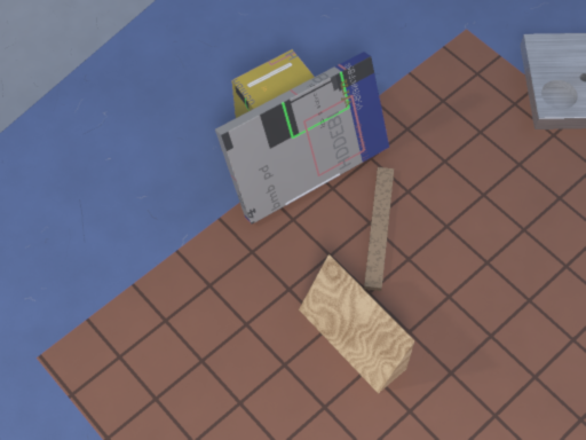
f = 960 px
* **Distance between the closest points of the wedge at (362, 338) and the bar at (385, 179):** 1.8 centimeters
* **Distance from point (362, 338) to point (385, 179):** 13.3 centimeters
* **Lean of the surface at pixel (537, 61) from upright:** 90°
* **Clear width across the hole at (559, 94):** 2.7 centimeters
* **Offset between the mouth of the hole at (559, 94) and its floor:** 0.8 centimeters
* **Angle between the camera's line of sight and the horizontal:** 61°
